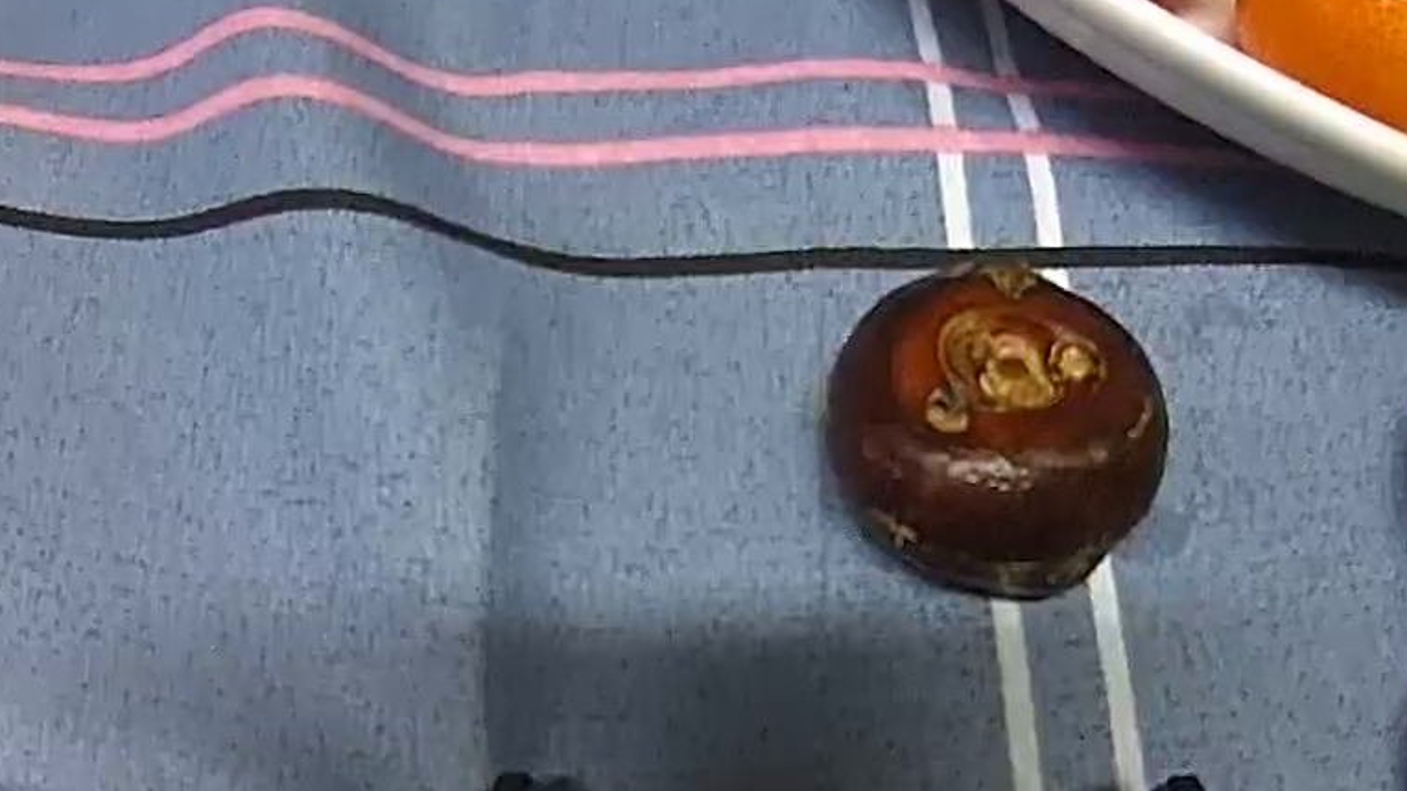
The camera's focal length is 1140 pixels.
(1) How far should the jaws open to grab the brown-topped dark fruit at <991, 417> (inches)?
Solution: 1.6 in.
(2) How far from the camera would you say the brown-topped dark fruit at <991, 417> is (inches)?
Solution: 5.0 in.
